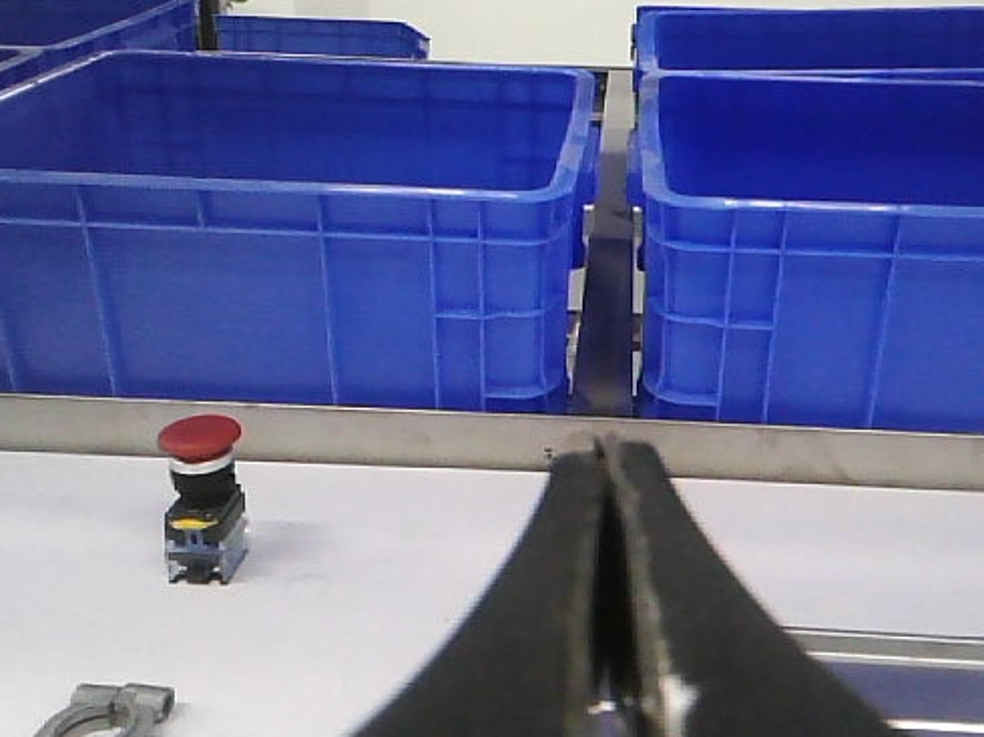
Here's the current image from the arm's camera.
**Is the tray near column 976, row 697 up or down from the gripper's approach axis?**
It's down.

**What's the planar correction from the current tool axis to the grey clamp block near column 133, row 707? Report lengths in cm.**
Move 18.2 cm left and 23.2 cm down.

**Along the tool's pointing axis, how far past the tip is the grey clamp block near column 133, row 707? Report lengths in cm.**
20.3 cm along the approach axis.

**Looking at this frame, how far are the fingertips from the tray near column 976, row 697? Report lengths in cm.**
About 37.4 cm.

